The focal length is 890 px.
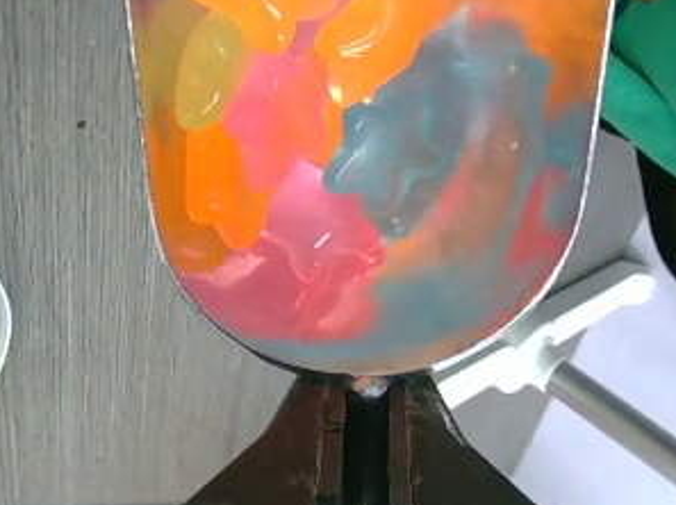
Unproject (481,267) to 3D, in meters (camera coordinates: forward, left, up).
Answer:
(0.109, -0.018, -0.002)

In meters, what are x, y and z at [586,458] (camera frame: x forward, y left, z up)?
(0.806, -0.229, -0.190)

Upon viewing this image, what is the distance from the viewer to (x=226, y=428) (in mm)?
387

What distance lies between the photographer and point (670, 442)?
1.678 ft

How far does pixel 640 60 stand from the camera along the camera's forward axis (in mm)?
366

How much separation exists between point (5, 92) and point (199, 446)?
205 millimetres

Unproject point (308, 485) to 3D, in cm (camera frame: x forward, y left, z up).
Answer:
(8.2, 0.3, -2.2)

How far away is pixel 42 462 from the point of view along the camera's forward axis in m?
0.31

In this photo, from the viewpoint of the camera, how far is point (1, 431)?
28.1 cm

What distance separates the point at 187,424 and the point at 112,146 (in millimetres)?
151

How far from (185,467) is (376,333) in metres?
0.29

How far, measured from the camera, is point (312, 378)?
4.36 inches

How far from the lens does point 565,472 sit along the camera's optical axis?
829 mm

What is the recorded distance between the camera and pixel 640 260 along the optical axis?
697mm

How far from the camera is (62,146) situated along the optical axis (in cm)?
23.4
